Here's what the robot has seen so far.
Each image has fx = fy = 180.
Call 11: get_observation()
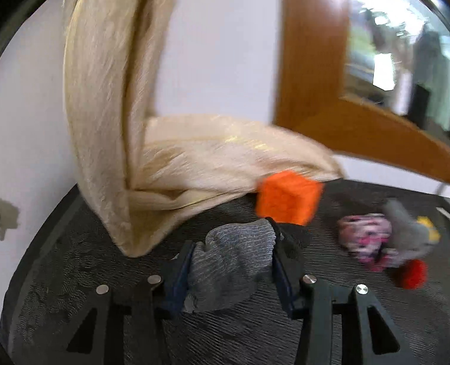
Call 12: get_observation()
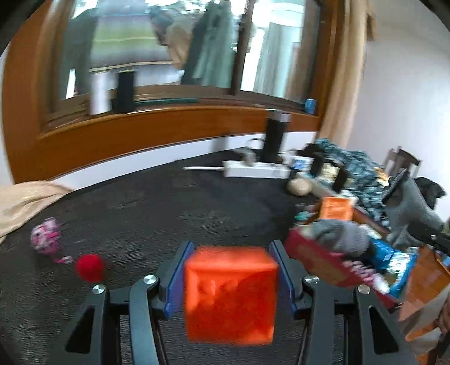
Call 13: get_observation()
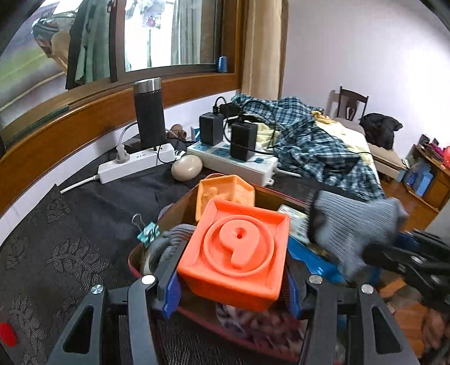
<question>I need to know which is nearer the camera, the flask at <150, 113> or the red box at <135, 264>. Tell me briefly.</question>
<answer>the red box</answer>
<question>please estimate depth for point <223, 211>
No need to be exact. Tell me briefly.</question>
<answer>Maybe 4 inches.</answer>
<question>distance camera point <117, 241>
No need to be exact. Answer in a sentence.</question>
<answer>It's roughly 9 inches from the lens.</answer>
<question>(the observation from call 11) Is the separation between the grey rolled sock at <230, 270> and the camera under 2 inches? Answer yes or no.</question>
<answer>No</answer>
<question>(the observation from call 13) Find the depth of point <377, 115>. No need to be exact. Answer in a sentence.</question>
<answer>I'd say 61 inches.</answer>
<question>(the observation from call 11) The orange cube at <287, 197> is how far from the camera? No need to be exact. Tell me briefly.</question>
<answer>7 inches, roughly.</answer>
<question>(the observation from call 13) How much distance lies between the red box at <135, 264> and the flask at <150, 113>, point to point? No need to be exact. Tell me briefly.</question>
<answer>Approximately 13 inches.</answer>
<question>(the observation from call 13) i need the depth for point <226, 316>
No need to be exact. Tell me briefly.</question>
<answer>5 inches, roughly.</answer>
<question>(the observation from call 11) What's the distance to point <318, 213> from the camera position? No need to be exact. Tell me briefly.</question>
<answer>9 inches or so.</answer>
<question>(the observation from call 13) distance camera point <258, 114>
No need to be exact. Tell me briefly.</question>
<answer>26 inches.</answer>
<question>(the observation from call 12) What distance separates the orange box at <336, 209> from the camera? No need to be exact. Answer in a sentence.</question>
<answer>I'd estimate 12 inches.</answer>
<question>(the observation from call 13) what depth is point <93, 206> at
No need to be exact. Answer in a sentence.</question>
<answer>The camera is 11 inches from point <93, 206>.</answer>
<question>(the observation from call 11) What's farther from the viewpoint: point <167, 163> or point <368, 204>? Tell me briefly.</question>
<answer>Probably point <368, 204>.</answer>
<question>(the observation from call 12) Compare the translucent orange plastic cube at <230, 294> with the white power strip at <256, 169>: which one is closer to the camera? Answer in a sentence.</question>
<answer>The translucent orange plastic cube is nearer.</answer>
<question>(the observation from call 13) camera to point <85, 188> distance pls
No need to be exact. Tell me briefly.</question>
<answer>13 inches from the camera.</answer>
